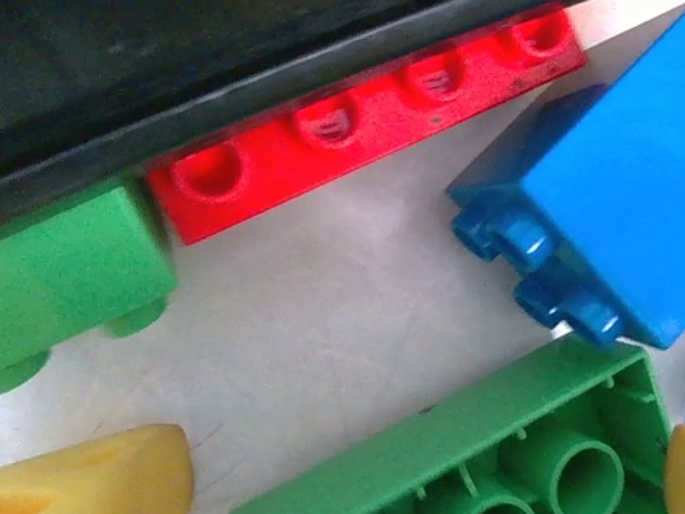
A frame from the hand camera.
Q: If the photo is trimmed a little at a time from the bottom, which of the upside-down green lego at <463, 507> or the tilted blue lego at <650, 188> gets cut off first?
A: The upside-down green lego.
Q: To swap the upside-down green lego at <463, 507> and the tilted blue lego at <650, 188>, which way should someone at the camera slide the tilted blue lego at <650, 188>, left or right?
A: Left.
